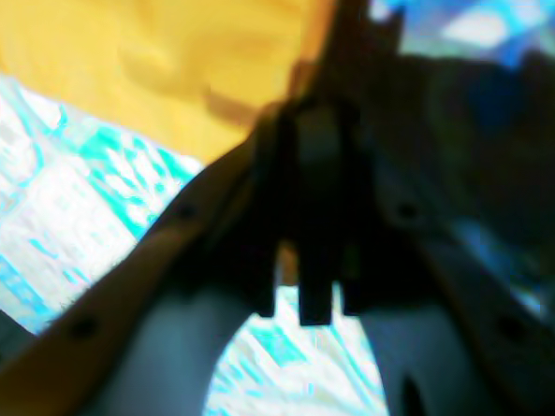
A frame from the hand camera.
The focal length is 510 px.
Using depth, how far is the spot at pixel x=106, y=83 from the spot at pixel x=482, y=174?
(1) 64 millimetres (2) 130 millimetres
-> 2
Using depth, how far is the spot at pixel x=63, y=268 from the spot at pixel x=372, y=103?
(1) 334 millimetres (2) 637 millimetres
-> 1
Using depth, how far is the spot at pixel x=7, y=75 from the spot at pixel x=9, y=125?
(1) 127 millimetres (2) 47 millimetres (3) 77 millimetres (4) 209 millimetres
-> 2
